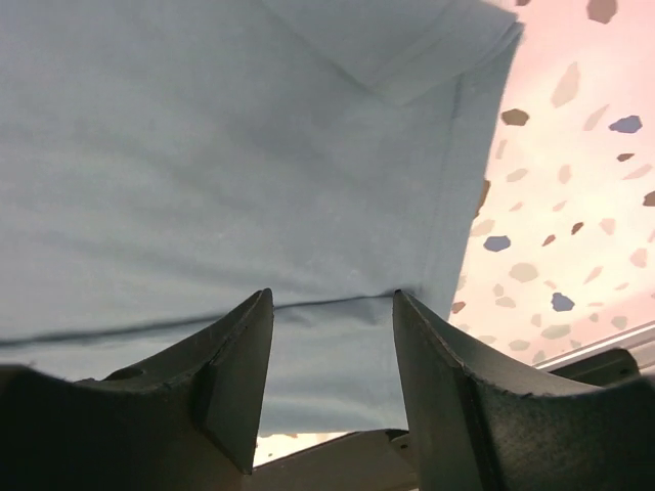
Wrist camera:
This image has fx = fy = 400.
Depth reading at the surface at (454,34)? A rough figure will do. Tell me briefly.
The camera is 174 millimetres from the surface at (454,34).
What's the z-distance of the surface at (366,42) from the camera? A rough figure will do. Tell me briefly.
Close to 178 millimetres.
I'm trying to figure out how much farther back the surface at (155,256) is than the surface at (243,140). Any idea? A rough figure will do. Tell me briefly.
The surface at (155,256) is farther by 39 millimetres.
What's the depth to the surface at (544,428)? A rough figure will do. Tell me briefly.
About 48 millimetres from the camera.
